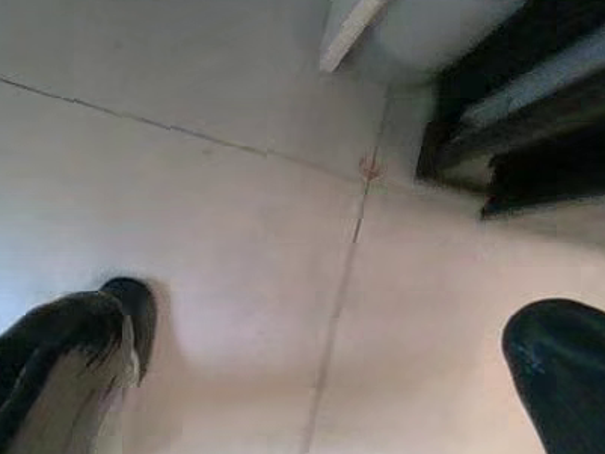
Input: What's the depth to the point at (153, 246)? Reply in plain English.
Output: Approximately 63.8 cm.
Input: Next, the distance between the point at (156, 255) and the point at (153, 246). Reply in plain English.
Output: Close to 1.0 cm.
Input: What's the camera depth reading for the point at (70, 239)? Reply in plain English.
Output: It's about 61.8 cm away.
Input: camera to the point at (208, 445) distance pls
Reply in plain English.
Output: Around 64.4 cm.
